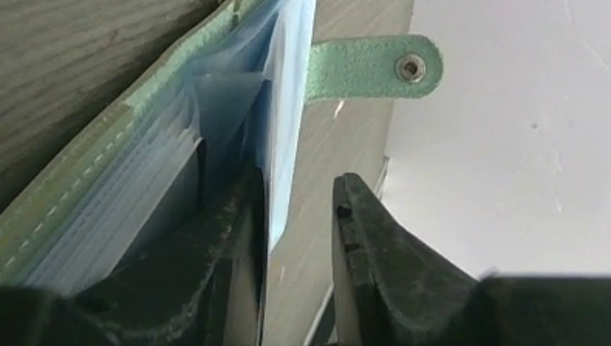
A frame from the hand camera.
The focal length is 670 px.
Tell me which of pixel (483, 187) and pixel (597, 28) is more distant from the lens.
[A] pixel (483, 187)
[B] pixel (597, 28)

[A]

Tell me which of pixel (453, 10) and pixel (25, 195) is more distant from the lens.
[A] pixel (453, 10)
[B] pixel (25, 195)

[A]

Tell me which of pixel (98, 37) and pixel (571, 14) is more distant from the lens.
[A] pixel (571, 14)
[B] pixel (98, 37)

[A]

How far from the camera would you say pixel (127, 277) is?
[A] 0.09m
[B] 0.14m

[A]

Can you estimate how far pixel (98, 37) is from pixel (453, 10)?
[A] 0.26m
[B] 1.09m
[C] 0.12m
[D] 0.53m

[D]

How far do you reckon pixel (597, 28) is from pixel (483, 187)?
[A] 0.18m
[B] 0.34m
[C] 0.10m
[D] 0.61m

[A]

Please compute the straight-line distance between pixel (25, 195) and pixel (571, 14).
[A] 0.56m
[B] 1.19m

[A]

